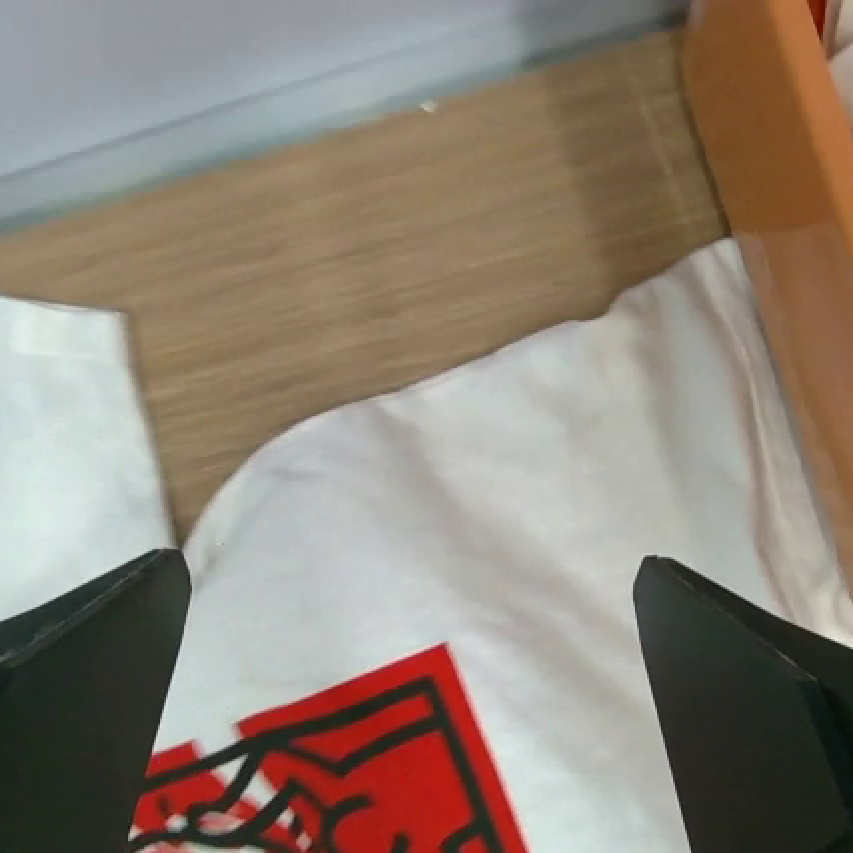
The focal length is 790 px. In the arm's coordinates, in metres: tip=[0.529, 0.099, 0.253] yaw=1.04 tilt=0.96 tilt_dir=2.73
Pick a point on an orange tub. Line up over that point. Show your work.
Orange tub: pixel (817, 341)
Going straight down, the gripper lands at: (493, 552)
Offset right in the image: about 0.121 m
Offset up in the image: about 0.077 m
Image right, in the arm's axes = (cos(yaw), sin(yaw)) = (cos(1.04), sin(1.04)) = (0.506, 0.862)
Image up, in the arm's axes = (-sin(yaw), cos(yaw)) = (-0.862, 0.506)
Move = offset right * image right + offset up * image up = 0.121 * (0.506, 0.862) + 0.077 * (-0.862, 0.506) = (-0.005, 0.143) m
Goal = tip + move = (0.529, 0.099) + (-0.005, 0.143) = (0.524, 0.242) m
Length of the move = sqrt((-0.005)^2 + 0.143^2) = 0.143 m
Lined up already (within 0.02 m)? 0.143 >= 0.02, so no
